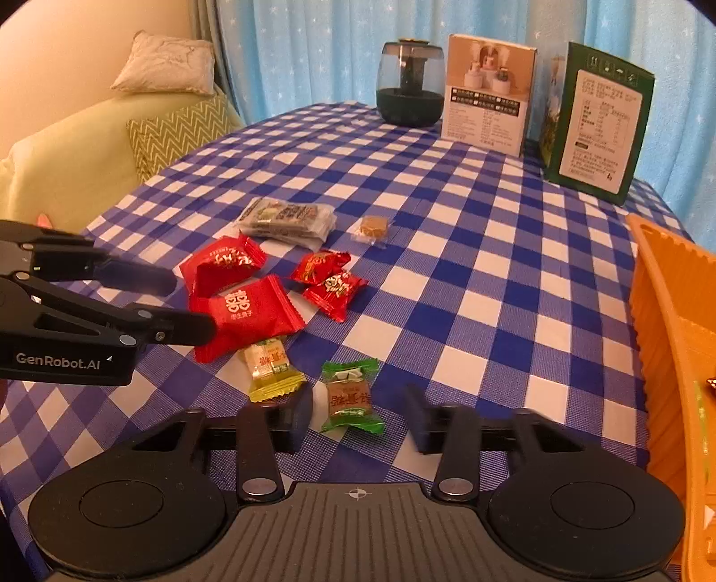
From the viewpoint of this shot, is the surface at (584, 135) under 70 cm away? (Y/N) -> Y.
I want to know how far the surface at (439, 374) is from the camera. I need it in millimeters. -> 181 mm.
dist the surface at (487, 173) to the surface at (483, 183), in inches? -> 1.5 in.
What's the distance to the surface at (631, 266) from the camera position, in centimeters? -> 24.9 cm.
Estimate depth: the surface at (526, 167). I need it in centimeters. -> 40.9 cm.
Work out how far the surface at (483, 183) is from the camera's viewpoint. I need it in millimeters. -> 350 mm.
